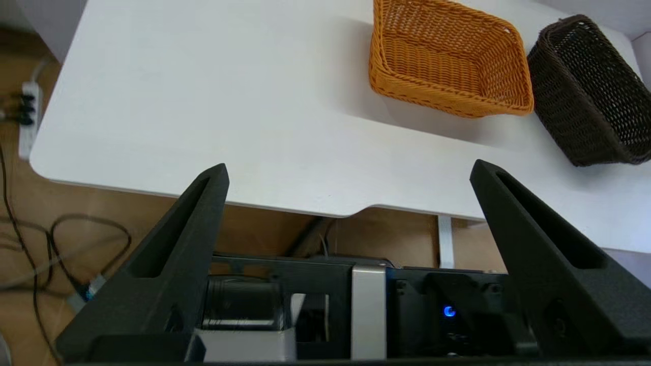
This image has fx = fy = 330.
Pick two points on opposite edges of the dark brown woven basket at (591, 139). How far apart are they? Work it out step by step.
Actual size ≈ 20.7 cm
Edge pixels: (547, 129), (631, 68)
Apparent size = √((631 − 547)² + (129 − 68)²) = 104 px
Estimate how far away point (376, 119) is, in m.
0.546
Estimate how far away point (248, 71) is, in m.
0.496
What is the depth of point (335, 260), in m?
0.467
